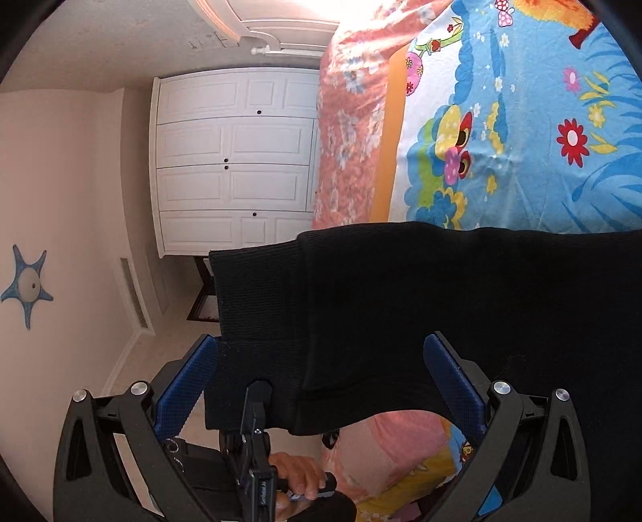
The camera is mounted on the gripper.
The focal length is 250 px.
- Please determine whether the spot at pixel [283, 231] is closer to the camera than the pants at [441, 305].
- no
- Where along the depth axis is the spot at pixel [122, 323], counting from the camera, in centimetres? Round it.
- 205 centimetres.
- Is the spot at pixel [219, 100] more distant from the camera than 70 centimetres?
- yes
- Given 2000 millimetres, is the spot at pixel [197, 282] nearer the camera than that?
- no
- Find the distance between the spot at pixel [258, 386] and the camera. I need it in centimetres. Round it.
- 15 centimetres from the camera.
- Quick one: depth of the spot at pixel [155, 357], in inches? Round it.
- That's 85 inches.
